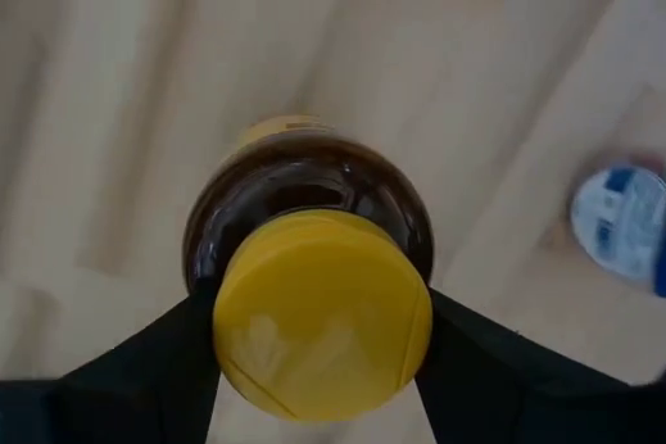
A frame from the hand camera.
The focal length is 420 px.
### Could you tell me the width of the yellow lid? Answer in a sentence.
It's about 4.4 centimeters across.

